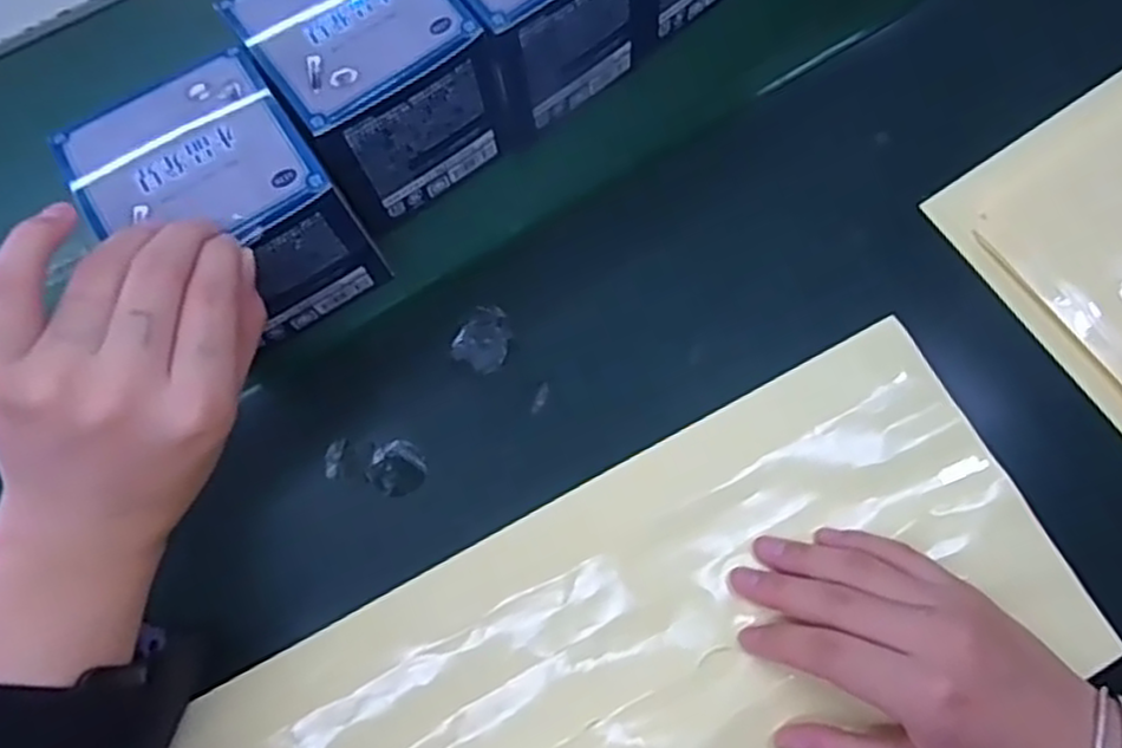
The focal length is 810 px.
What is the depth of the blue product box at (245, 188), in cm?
34.1
